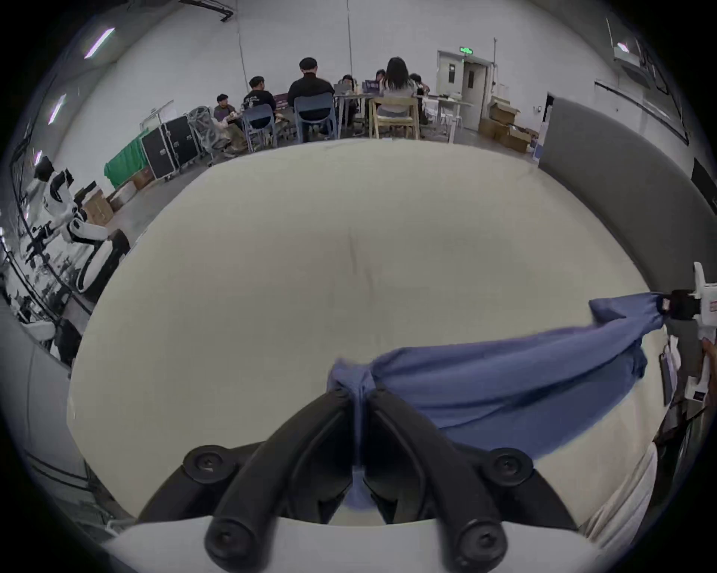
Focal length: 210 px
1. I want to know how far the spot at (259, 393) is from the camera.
Around 22.3cm
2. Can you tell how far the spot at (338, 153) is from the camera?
Around 77.1cm
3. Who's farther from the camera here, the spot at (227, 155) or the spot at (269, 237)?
The spot at (227, 155)
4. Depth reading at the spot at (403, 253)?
Around 36.3cm
